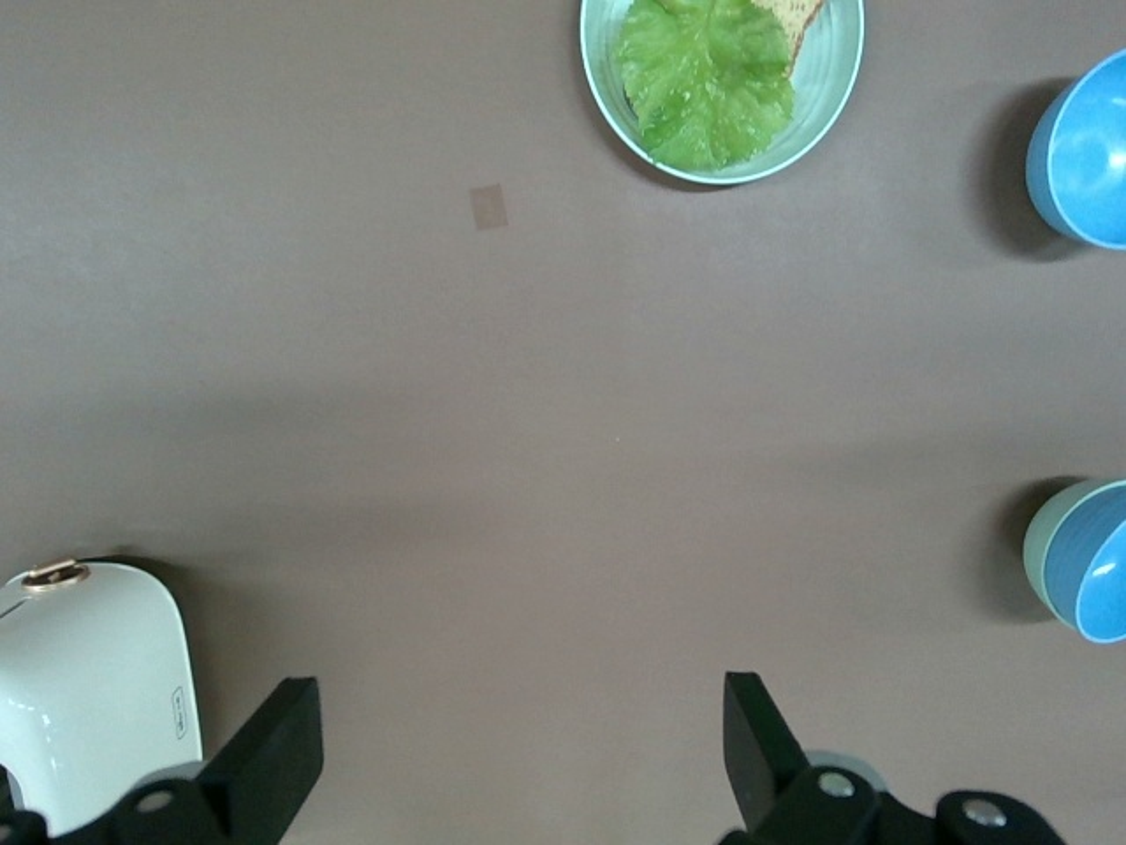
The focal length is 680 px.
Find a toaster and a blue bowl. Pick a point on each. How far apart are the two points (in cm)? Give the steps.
Toaster: at (99, 717), depth ≈ 42.0 cm
Blue bowl: at (1084, 567), depth ≈ 49.9 cm
Difference across the image ≈ 67.7 cm
Depth difference = 49.9 − 42.0 = 7.9 cm
Straight-line distance = √(difference across the image² + depth difference²) = √(67.7² + 7.9²) = 68.2 cm
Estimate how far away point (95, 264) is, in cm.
48.9
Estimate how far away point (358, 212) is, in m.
0.493
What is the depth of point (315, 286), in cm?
50.2
